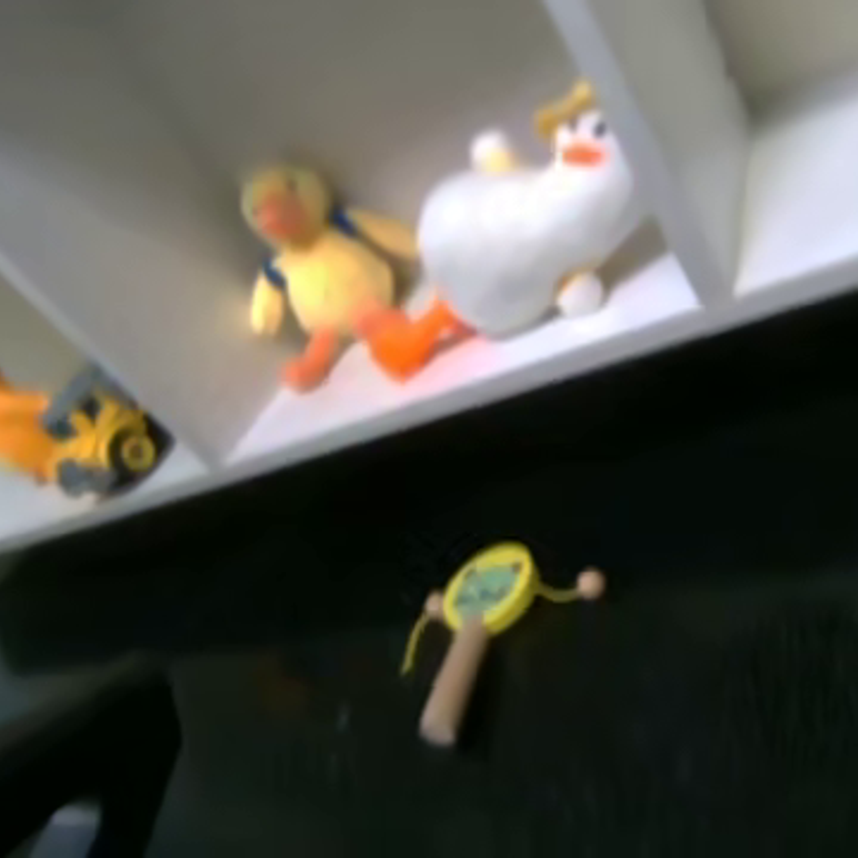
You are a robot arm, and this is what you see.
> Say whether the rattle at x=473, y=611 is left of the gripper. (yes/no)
yes
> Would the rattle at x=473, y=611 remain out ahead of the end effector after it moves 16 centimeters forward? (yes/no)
yes
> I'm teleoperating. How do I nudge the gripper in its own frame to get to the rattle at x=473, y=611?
3.9 centimeters left / 16.6 centimeters down / 21.0 centimeters forward
